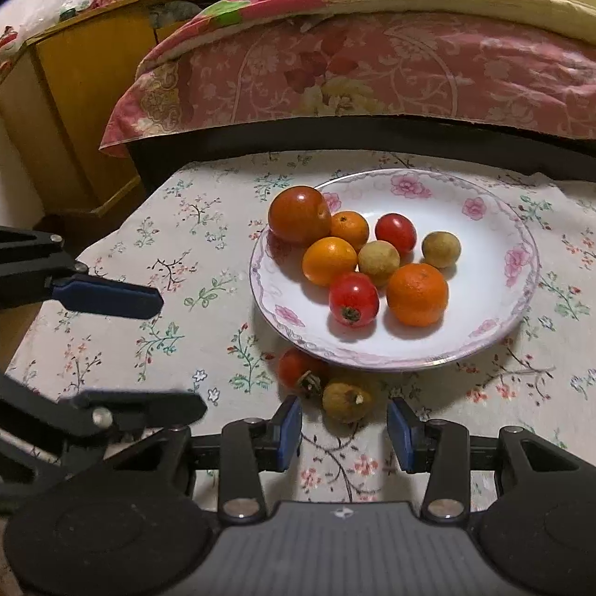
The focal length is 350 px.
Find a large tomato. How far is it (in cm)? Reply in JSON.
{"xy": [299, 215], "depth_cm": 21.1}
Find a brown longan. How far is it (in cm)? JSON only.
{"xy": [347, 402], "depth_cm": 16.5}
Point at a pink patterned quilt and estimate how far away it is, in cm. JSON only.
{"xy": [433, 70], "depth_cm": 25.3}
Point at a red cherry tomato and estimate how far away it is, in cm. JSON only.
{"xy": [296, 369], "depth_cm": 17.7}
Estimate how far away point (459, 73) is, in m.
0.246
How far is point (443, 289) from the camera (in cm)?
18.7
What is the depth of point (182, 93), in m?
0.342
